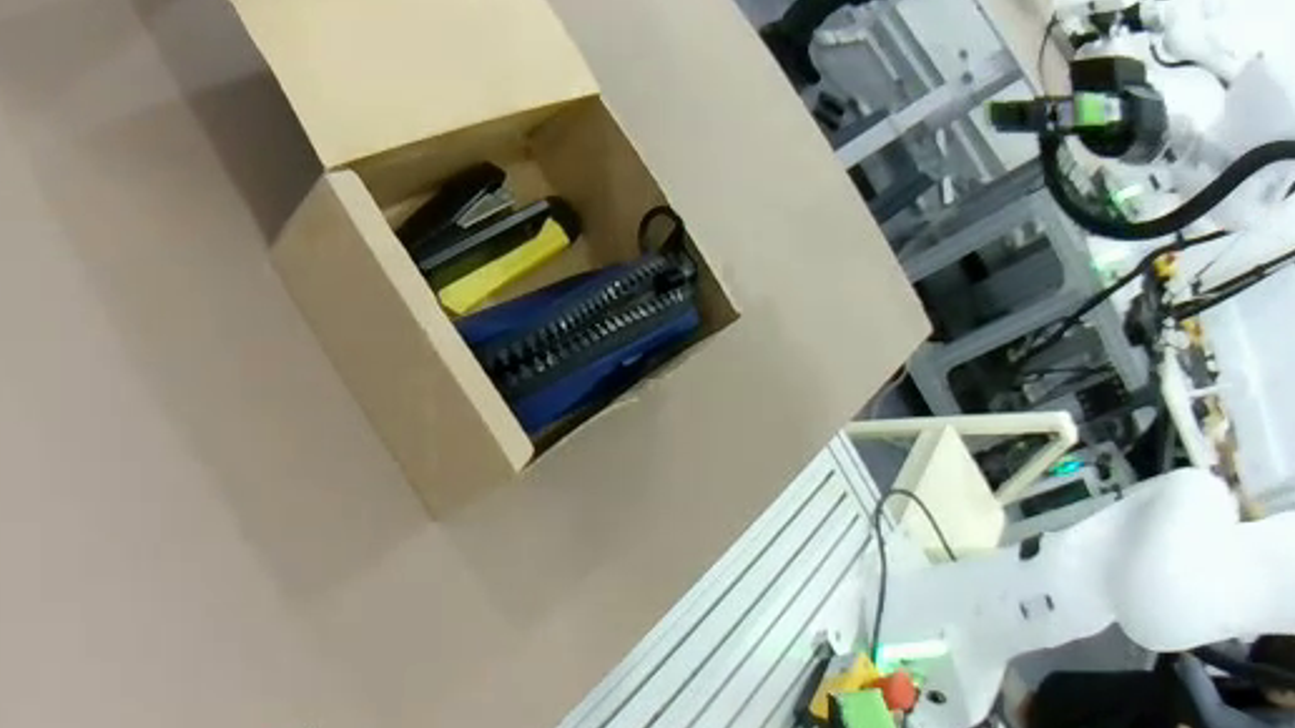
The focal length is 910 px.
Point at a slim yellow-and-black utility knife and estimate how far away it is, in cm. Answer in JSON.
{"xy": [505, 264], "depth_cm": 58.4}
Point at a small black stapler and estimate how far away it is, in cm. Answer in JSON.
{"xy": [447, 204], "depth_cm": 56.1}
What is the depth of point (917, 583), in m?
0.93
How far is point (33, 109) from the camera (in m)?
0.42
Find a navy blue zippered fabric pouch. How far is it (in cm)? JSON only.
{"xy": [601, 332], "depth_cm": 49.6}
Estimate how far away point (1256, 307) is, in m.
1.99
